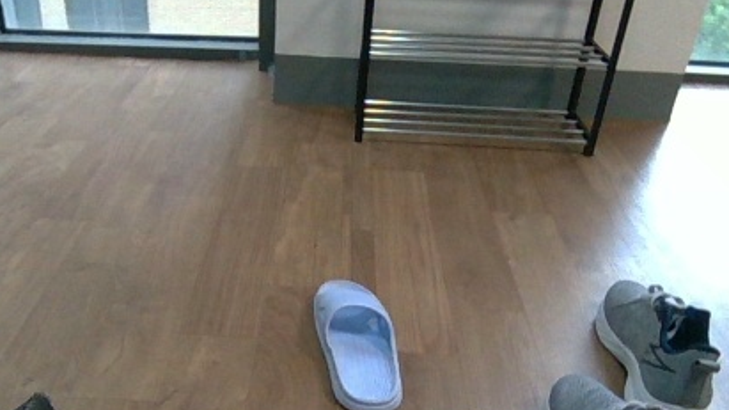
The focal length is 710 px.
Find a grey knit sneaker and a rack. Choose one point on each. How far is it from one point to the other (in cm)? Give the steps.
Grey knit sneaker: pixel (658, 334), depth: about 83.2 cm
Rack: pixel (382, 119), depth: about 159.2 cm
Gap across the image: about 46.9 cm
Depth gap = 159.2 - 83.2 = 76.0 cm
Distance = sqrt(gap across the image^2 + depth gap^2) = sqrt(46.9^2 + 76.0^2) = 89.3 cm
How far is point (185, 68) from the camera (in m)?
2.014
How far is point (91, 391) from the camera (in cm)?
84.6
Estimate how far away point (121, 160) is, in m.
1.439
